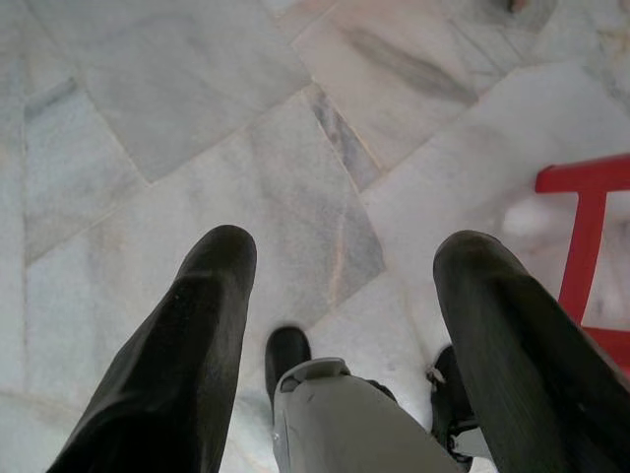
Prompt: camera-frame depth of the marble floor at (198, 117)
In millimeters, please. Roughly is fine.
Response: Approximately 638 millimeters

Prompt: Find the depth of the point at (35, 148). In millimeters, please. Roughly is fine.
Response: Approximately 612 millimeters

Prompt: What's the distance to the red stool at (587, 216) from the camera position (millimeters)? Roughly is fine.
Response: Approximately 577 millimeters

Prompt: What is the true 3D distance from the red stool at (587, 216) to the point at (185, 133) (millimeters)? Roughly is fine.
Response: Approximately 613 millimeters

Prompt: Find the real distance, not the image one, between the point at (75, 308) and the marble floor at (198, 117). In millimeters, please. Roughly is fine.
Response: Approximately 345 millimeters

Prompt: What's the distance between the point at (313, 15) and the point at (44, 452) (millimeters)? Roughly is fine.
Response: Approximately 785 millimeters

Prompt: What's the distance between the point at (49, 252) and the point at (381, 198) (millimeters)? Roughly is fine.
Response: Approximately 516 millimeters

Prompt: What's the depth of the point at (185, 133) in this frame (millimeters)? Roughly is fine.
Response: Approximately 635 millimeters

